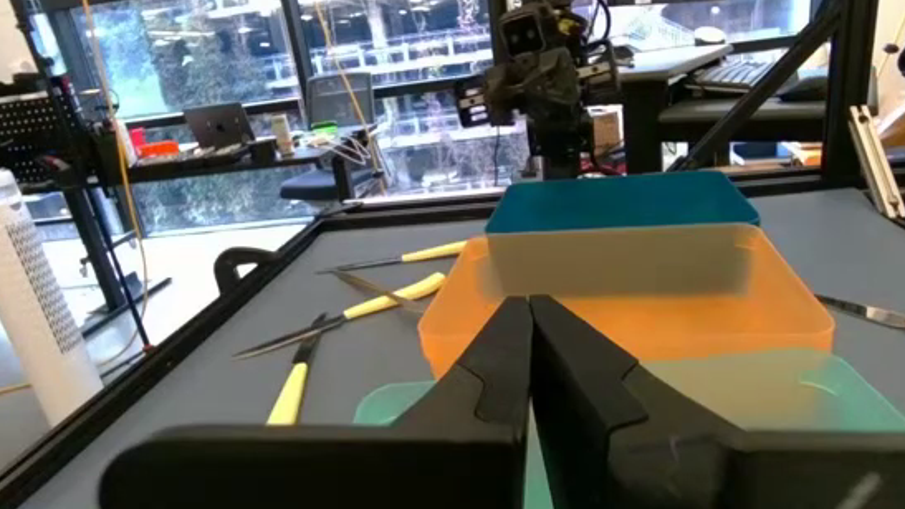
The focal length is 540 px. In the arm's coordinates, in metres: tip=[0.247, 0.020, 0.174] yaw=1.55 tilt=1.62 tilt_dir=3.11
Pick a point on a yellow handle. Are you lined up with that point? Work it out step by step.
Yellow handle: pixel (368, 308)
Going straight down, the gripper lands: below the picture
Gap right in the picture: about -0.136 m
Gap up in the picture: about 0.386 m
Picture right, in the arm's axes = (cos(yaw), sin(yaw)) = (cos(1.55), sin(1.55)) = (0.021, 1.000)
Picture up, in the arm's axes = (-sin(yaw), cos(yaw)) = (-1.000, 0.021)
Move = gap right * picture right + gap up * picture up = -0.136 * (0.021, 1.000) + 0.386 * (-1.000, 0.021) = (-0.389, -0.128) m
Goal = tip + move = (0.247, 0.020) + (-0.389, -0.128) = (-0.142, -0.108) m
Distance to move = sqrt((-0.389)^2 + (-0.128)^2) = 0.410 m
Lined up (within 0.02 m)? 0.410 >= 0.02, so no
